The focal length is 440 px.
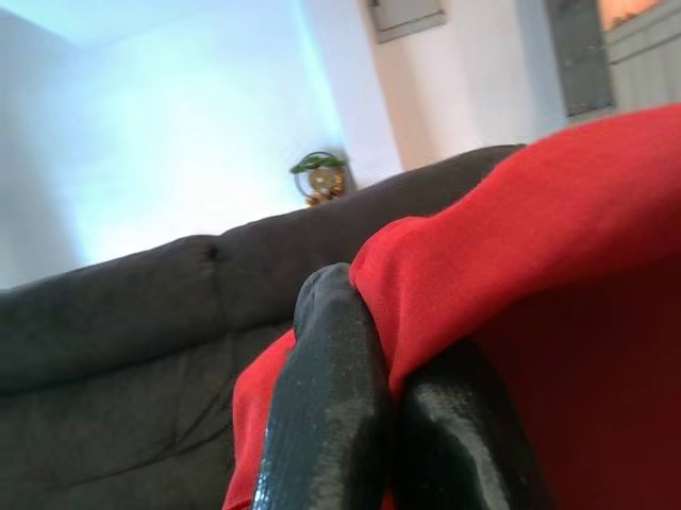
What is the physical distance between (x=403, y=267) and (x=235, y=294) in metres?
0.80

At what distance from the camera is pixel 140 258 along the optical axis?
0.86 meters

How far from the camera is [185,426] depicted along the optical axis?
823mm

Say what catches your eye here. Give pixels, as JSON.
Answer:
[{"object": "red fabric", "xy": [553, 243]}]

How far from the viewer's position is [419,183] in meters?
0.81

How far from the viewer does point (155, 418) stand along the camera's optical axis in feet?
2.72

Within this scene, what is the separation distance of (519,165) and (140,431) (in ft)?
3.09

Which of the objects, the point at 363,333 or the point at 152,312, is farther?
the point at 152,312

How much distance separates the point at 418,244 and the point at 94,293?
931mm

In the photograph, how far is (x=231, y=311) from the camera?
0.84 meters

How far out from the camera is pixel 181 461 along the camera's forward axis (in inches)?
31.92

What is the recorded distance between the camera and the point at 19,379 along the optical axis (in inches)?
33.97

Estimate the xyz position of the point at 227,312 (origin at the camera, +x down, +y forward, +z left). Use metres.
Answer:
(0.122, 0.846, 0.230)

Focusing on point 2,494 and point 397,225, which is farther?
point 2,494

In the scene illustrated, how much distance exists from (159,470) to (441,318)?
930 millimetres

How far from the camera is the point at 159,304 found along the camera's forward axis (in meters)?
0.84

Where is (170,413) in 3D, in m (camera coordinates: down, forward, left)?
(0.318, 0.829, 0.336)
